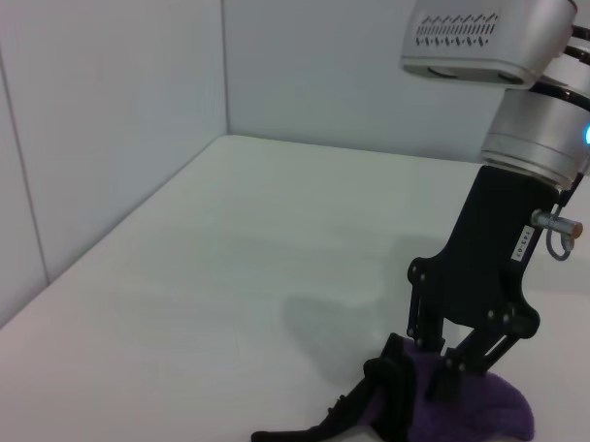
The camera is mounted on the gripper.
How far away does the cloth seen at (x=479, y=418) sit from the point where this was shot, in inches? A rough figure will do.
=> Looks like 15 inches.
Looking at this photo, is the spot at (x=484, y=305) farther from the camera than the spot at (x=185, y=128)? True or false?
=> False
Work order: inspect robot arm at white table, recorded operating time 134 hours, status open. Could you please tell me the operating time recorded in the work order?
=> 134 hours
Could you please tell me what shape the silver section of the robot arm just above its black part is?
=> It is roughly cylindrical, with a rounded side.
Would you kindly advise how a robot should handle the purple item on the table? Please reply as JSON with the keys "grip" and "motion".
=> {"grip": "gentle but secure", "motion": "lift slowly and avoid dragging any loose parts"}
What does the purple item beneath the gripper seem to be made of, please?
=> Soft fabric
